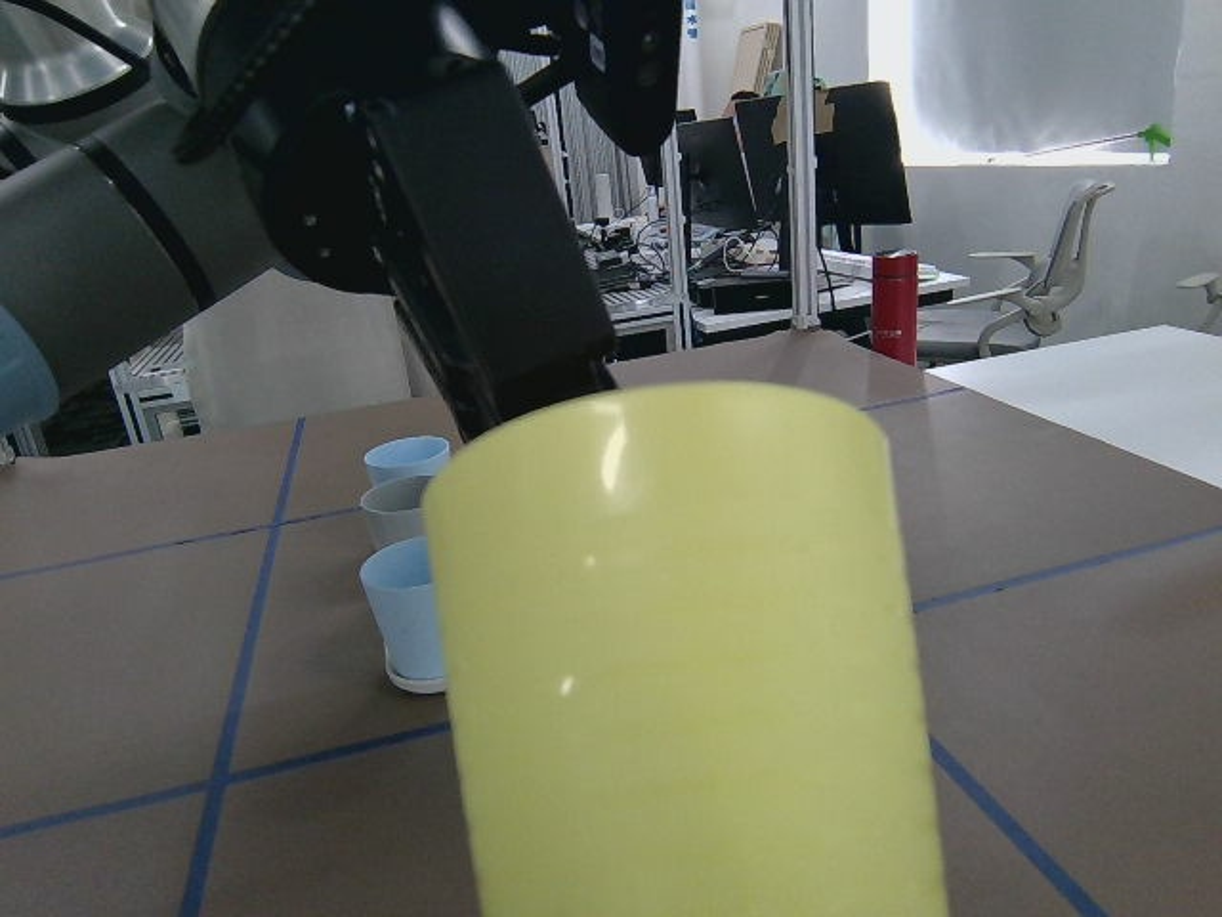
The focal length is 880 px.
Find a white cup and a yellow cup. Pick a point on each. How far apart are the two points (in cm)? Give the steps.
White cup: at (396, 577), depth ≈ 60.5 cm
Yellow cup: at (690, 711), depth ≈ 14.1 cm
Gap across the image ≈ 16.7 cm
Depth gap = 60.5 − 14.1 = 46.4 cm
Total distance = √(gap across the image² + depth gap²) = √(16.7² + 46.4²) = 49.3 cm
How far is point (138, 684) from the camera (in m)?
0.643
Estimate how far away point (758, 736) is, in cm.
14.1
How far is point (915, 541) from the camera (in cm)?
71.5
